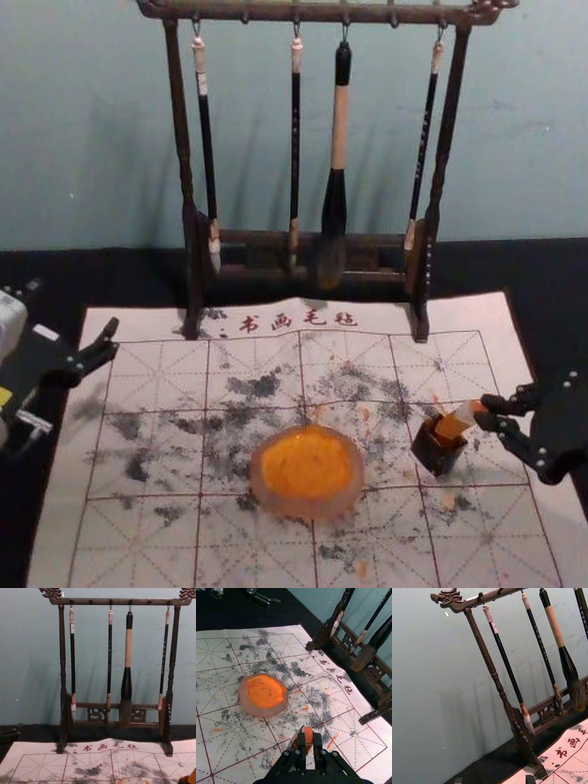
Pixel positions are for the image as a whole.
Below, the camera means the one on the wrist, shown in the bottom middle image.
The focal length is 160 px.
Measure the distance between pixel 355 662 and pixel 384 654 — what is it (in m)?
0.151

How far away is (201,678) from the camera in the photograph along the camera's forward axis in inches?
12.66

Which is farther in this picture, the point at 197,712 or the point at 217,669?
the point at 217,669

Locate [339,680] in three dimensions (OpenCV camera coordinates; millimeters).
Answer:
(115, -13, 400)

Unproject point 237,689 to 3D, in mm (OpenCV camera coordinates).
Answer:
(-112, 7, 325)

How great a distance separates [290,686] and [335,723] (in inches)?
4.89

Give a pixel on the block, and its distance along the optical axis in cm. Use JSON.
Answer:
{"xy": [308, 731], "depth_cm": 15.9}

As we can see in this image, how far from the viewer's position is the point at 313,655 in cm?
45.9

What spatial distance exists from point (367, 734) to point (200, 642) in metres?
0.424

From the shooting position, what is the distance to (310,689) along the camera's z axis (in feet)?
1.187

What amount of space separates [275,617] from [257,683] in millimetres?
319

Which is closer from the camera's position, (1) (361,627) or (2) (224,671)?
(2) (224,671)

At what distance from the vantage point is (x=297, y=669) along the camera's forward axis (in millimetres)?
405

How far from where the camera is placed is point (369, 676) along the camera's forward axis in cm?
35.4

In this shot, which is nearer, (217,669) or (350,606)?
(217,669)

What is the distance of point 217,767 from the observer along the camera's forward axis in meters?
0.230

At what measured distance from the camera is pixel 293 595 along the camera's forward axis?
0.718m

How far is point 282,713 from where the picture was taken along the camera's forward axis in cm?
31.0
